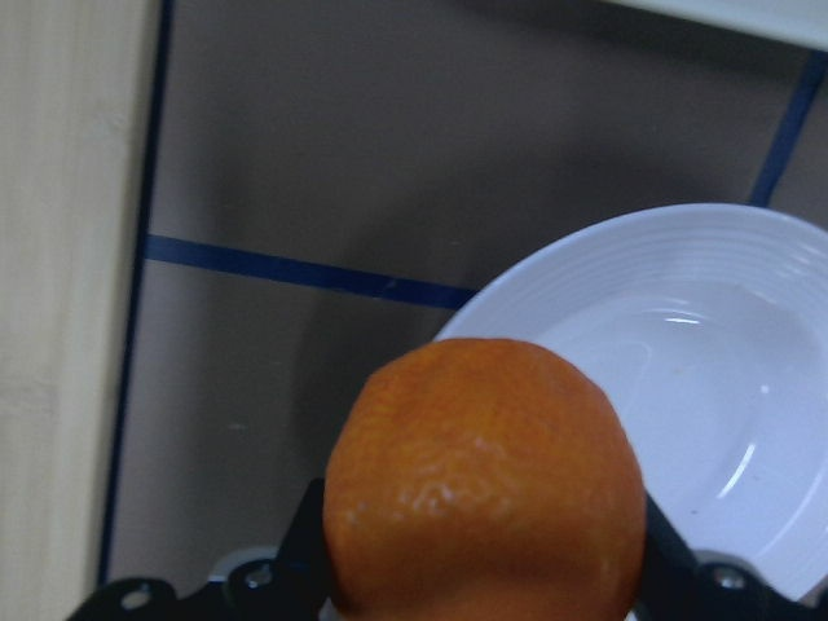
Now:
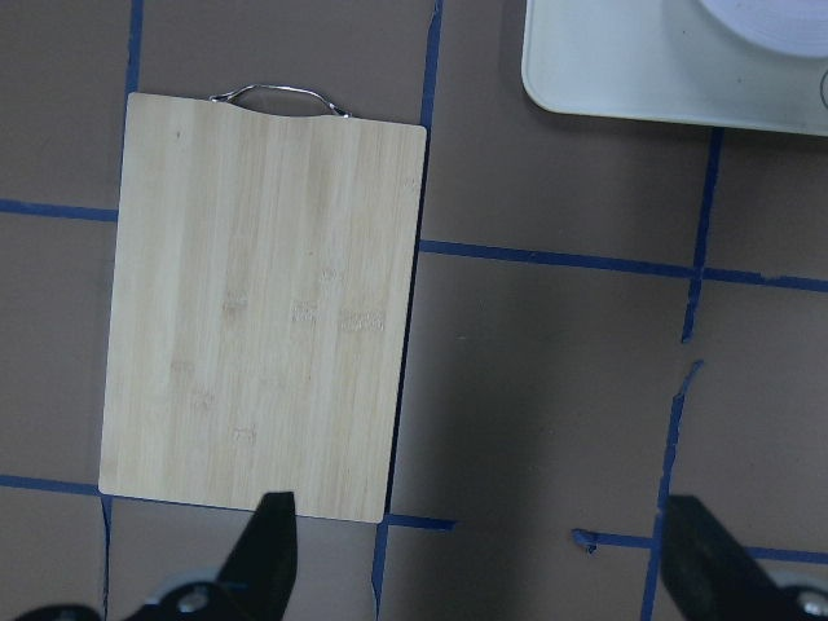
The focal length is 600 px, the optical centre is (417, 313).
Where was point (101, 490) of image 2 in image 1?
out of view
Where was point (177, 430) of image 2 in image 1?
out of view
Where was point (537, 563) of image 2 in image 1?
out of view
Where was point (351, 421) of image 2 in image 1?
out of view
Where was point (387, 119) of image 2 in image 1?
out of view
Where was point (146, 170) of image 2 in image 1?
out of view
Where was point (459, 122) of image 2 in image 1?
out of view
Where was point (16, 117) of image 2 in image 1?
out of view
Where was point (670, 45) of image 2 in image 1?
out of view
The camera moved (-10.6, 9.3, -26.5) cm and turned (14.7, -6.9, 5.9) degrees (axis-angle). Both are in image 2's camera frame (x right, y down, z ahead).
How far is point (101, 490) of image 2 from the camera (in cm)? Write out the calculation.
Same point in image 1: out of view, so can't triangulate
Estimated depth ~ 51.8 cm
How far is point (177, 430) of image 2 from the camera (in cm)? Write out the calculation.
Same point in image 1: out of view, so can't triangulate
Estimated depth ~ 51.3 cm
